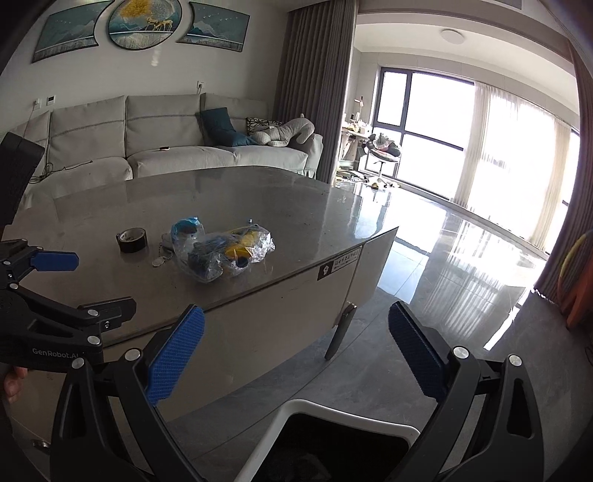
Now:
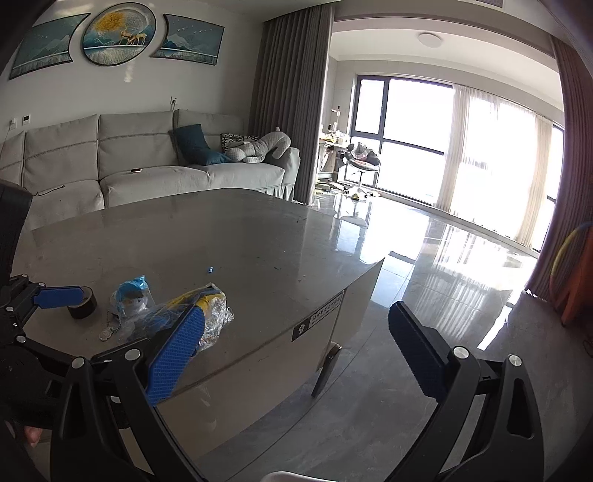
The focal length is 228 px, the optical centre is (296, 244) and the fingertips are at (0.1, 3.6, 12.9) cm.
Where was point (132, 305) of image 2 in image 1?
[186, 239]
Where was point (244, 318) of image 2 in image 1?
[280, 253]
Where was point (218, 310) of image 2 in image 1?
[264, 239]
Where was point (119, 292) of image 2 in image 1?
[175, 227]
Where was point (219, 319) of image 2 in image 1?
[264, 244]
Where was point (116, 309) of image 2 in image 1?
[169, 242]
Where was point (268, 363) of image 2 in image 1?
[296, 296]
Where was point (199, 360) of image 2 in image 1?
[245, 276]
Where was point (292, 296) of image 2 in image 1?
[319, 242]
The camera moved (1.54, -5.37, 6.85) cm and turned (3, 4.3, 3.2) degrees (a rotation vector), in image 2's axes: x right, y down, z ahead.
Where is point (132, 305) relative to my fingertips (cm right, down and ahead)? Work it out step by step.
In image 1: (186, 239)
Lens distortion: too large to triangulate
Estimated depth ~ 20.7 cm
Right of the camera ~ -19.0 cm
Down from the camera ~ 7.1 cm
From the fingertips = (right, down, depth) - fingertips = (-19.0, 7.1, 20.7) - (0.1, 3.6, 12.9) = (-19.1, 3.5, 7.8) cm
Between the fingers? no
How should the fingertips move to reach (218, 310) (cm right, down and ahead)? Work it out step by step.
In image 1: (264, 239)
Lens distortion: small
With the camera's turn undone = (264, 239) rotated by (-3, -4.3, -3.2) degrees = (246, 253)
Parallax in y = 253 - 310 = -57 px
Pixels from centre = 253 - 244 = 9 px
Depth = (focal length * move down - pixels from centre * move ahead) / parallax = (228 * (-5.37) - 9 * 6.85) / (-57) = (-1224.36 - 61.65) / (-57) = -1286.01 / (-57) = 22.6 cm
Right of the camera ~ -8.3 cm
Down from the camera ~ 7.1 cm
From the fingertips = (right, down, depth) - fingertips = (-8.3, 7.1, 22.6) - (0.1, 3.6, 12.9) = (-8.4, 3.5, 9.7) cm
Between the fingers? no
